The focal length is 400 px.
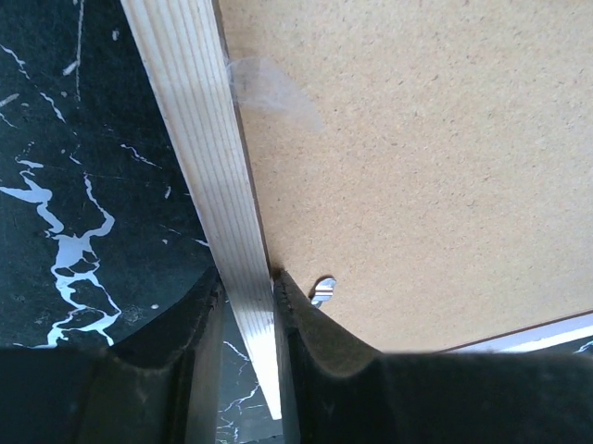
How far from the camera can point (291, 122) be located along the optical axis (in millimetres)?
103

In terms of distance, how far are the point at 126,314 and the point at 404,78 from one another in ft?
0.433

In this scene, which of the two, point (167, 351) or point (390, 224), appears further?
point (390, 224)

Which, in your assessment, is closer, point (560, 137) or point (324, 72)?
point (324, 72)

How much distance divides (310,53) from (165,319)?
7.0cm

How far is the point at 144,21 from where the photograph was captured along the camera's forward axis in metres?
0.072

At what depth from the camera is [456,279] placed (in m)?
0.182

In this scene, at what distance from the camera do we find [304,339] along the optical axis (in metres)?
0.081

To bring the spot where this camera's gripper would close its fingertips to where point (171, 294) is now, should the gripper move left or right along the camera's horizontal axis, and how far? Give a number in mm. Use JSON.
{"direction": "left", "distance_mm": 32}

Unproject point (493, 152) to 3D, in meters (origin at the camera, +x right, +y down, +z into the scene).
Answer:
(0.060, -0.022, 0.130)

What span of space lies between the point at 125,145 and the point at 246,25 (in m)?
0.046

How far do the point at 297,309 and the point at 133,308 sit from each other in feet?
0.285

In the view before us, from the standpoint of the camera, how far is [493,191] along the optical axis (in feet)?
0.471

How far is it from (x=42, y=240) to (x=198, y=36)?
8.5 centimetres

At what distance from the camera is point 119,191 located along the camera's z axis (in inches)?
4.49

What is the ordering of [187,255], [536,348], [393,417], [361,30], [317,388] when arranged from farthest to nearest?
[536,348]
[187,255]
[361,30]
[317,388]
[393,417]

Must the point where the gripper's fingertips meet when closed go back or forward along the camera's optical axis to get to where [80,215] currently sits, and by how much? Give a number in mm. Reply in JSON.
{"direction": "back", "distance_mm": 32}

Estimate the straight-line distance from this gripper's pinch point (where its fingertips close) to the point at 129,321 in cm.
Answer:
5.8

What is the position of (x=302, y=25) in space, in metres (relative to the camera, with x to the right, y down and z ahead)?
(0.001, -0.042, 0.087)

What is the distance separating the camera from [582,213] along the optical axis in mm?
168

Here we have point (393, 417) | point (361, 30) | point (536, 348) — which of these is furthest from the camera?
point (536, 348)

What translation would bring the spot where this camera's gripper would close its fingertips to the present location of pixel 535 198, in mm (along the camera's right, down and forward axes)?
(103, -28, 5)

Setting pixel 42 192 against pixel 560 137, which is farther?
pixel 560 137

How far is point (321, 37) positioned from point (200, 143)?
0.119ft

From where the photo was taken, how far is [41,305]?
0.140m

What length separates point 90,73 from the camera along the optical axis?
8.9 cm

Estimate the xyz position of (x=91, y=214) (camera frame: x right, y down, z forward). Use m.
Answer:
(-0.063, -0.002, 0.117)
